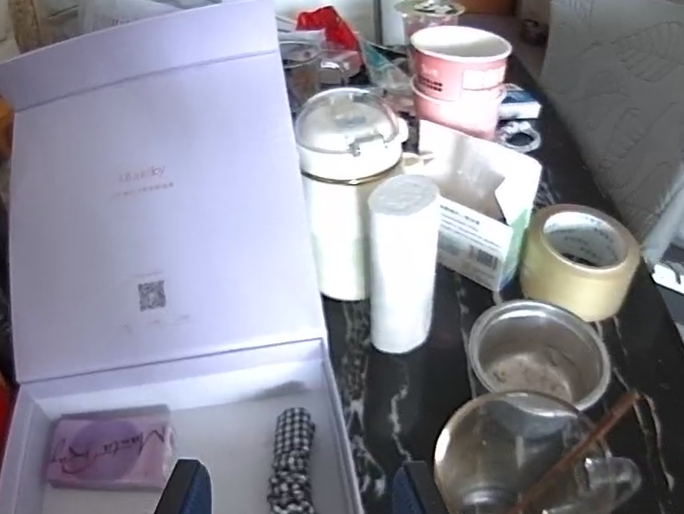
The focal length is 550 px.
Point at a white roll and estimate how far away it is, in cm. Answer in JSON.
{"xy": [400, 205], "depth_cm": 33.6}
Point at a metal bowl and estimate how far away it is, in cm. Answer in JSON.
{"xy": [534, 346], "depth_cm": 38.6}
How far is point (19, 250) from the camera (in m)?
0.370
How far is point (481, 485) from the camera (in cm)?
29.7
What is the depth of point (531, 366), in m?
0.391
